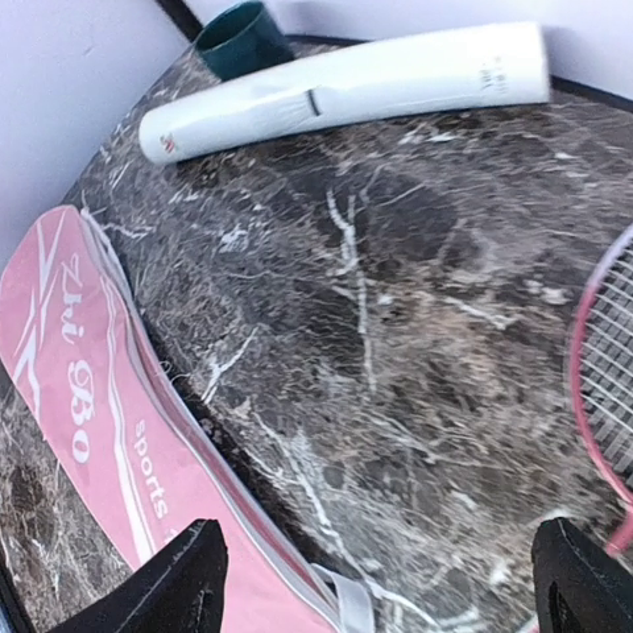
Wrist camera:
To shift a digital zoom from framing the white tube to framing the green mug, which horizontal direction must the view pan in the image, right or left?

left

During a left-to-right gripper sweep in the camera's view, is the green mug reached after or before the gripper's present spot?

before

If the robot's leftward approach in the camera view was meant to end in line with the white tube, which error did it make, stopped short or overshot?

overshot

Sweeping sideways from the photo's centre, which direction gets you to the pink bag @ (x=140, y=460) before you hit the edge, left or right?

left

